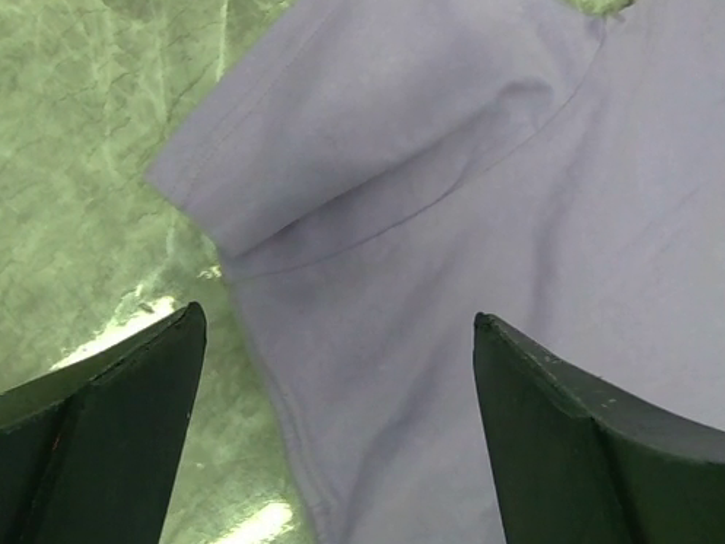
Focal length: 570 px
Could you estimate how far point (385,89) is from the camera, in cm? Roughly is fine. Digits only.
24

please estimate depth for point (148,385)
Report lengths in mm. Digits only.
111

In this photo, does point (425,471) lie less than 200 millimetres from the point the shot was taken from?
no

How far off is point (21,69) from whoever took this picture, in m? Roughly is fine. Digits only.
0.23

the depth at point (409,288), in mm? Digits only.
259

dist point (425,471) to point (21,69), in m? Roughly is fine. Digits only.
0.24

